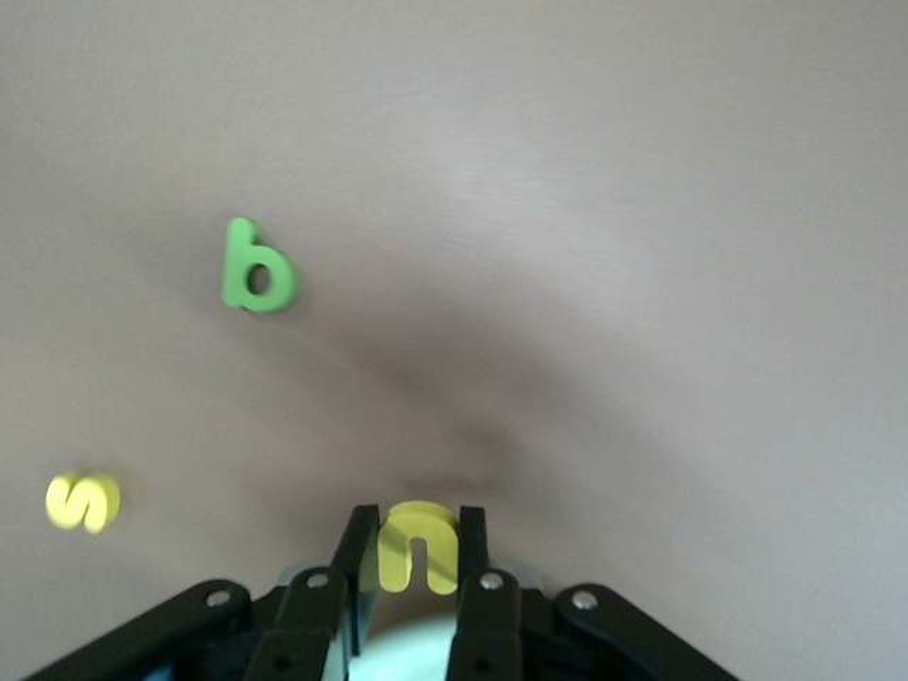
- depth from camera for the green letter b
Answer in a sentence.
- Its depth is about 199 mm.
